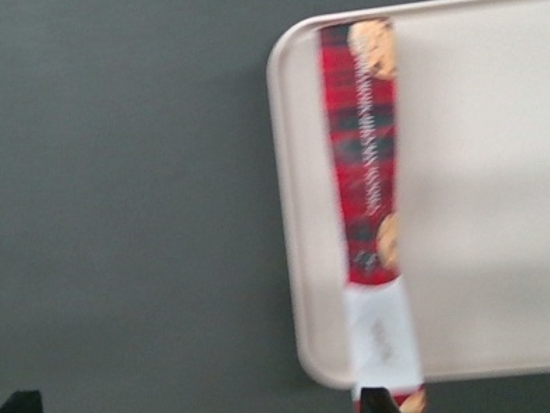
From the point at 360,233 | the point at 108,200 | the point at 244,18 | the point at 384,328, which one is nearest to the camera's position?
the point at 360,233

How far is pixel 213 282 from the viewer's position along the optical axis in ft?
1.284

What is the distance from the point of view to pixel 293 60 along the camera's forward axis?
360mm

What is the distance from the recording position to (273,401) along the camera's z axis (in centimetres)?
41.1

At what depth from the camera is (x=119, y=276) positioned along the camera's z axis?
390 mm

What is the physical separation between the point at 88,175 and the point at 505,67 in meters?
0.288

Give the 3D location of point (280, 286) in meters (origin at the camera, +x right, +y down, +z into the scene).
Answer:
(0.003, 0.058, 0.392)

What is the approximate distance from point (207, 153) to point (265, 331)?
0.449 feet

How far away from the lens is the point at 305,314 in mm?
394

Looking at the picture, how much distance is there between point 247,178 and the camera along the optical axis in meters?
0.376

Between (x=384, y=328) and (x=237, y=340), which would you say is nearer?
(x=384, y=328)

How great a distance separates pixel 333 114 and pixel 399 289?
0.112 metres

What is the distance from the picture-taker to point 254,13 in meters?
0.355

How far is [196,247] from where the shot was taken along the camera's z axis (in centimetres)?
38.6

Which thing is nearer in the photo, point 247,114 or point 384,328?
point 384,328

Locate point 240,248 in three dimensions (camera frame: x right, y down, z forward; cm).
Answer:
(-2.5, 3.0, 38.7)

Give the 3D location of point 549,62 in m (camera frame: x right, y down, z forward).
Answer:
(0.176, -0.093, 0.362)

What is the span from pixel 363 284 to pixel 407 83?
0.456 ft

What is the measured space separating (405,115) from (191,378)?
24.6 centimetres

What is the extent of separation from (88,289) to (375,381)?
8.35 inches

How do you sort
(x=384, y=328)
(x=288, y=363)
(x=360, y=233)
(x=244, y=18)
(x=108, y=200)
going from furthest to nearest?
(x=288, y=363) > (x=108, y=200) > (x=244, y=18) > (x=384, y=328) > (x=360, y=233)

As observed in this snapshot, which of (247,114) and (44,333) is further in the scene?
(44,333)

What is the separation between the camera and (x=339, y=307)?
0.394 meters
